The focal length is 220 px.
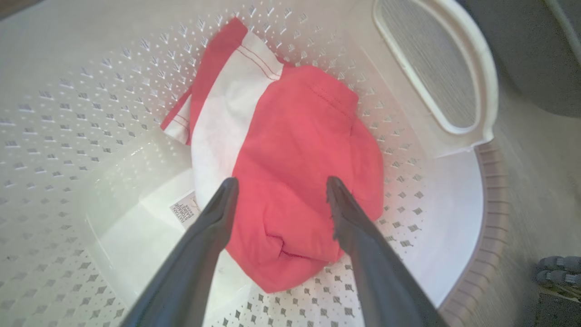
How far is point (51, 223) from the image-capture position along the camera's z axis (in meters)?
0.17

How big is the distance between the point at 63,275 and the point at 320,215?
212 millimetres

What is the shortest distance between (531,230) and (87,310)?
1.975 feet

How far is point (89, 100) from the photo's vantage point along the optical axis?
0.14m

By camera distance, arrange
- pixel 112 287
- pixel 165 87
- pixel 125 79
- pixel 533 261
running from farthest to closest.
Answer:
pixel 533 261, pixel 112 287, pixel 165 87, pixel 125 79

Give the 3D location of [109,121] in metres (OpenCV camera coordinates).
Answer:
(-0.136, -0.027, 0.165)

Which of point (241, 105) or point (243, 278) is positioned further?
point (243, 278)

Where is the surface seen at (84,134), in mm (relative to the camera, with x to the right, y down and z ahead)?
(-149, -17, 158)

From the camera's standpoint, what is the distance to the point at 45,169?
15.2 centimetres

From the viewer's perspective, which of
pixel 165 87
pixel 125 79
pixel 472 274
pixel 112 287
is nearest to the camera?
pixel 472 274

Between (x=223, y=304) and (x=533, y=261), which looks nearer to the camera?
(x=223, y=304)

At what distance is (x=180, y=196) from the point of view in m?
0.23

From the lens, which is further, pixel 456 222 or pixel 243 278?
pixel 243 278

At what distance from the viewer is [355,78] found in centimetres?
16.8

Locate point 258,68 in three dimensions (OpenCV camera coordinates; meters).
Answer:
(-0.024, -0.073, 0.183)

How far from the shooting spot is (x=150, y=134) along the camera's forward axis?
0.21m

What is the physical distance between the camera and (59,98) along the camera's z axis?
0.407 ft

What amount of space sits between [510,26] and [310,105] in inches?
12.69

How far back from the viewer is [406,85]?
0.14 m

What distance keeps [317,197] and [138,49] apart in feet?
0.52

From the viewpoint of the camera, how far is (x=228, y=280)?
0.23 meters

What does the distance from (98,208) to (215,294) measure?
14.1cm

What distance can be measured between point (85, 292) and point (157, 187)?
10.3cm
